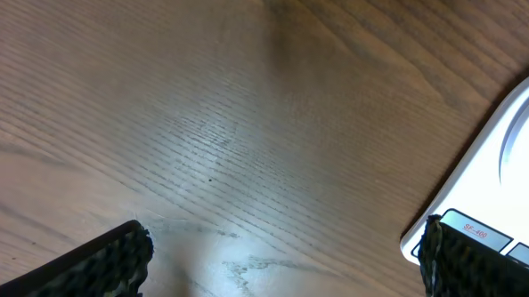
(1) how far till the fingertips are even with the scale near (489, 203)
I need it in cm. Round it.
Solution: That'd be 11 cm.
(2) Right or left: which way to slide the gripper toward the scale?
Solution: My answer: right.
